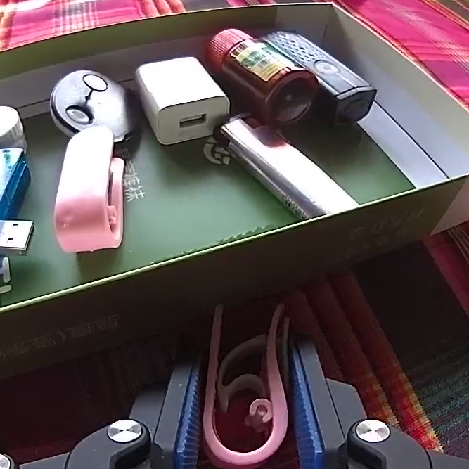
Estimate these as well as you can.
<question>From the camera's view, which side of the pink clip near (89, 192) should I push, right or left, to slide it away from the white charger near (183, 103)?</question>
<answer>right</answer>
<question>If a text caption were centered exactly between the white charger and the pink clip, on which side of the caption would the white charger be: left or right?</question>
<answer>right</answer>
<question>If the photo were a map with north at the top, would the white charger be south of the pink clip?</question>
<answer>no</answer>
